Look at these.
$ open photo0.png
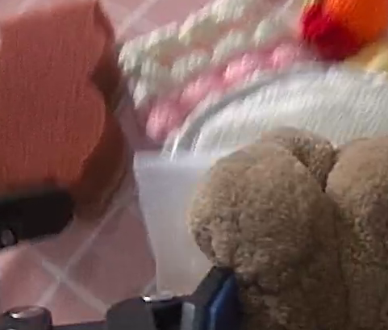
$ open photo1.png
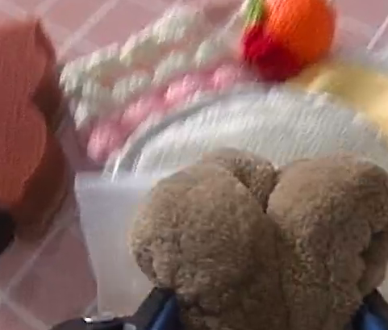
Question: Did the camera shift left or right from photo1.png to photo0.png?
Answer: Left.

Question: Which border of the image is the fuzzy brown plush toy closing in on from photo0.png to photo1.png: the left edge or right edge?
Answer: Left edge.

